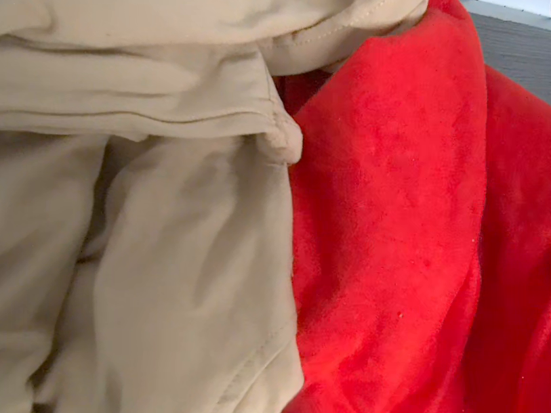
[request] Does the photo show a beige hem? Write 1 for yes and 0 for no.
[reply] 1
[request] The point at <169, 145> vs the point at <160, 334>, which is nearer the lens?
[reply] point at <160, 334>
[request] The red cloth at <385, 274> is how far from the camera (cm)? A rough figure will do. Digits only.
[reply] 19
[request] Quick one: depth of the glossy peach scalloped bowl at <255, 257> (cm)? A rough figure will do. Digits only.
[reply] not in the image
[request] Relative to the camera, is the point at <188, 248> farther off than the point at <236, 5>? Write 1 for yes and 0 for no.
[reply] 0
